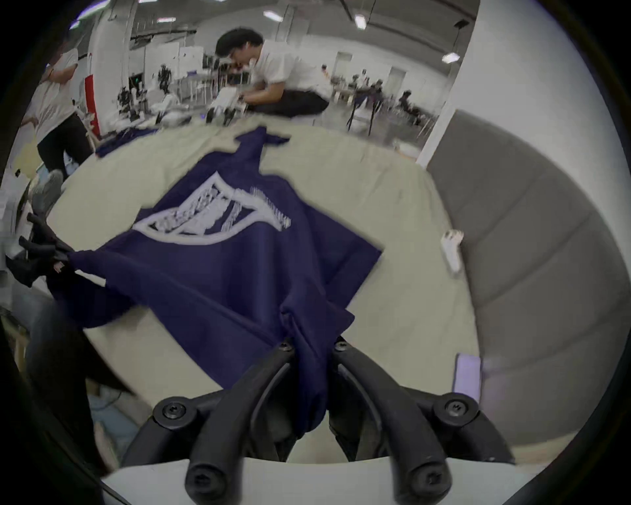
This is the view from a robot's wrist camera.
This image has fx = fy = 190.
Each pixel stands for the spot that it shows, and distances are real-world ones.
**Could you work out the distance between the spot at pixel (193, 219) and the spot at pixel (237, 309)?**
approx 0.203 metres

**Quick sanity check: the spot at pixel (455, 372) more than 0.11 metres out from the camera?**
yes

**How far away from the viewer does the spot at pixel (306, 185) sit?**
It's 0.445 metres away.

